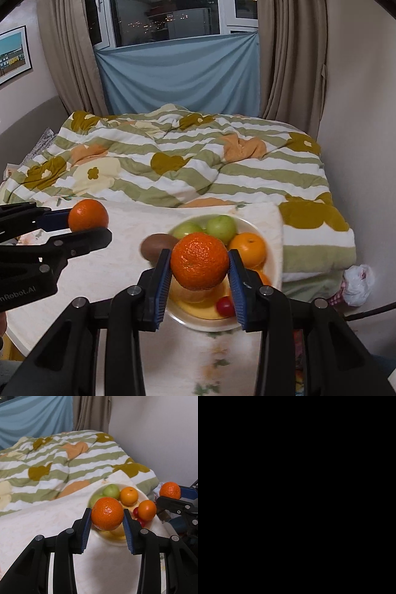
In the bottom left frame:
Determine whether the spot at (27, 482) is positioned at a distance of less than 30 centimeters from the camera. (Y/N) N
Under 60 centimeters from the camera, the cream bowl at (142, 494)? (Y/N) Y
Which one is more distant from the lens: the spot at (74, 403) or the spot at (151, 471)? the spot at (74, 403)
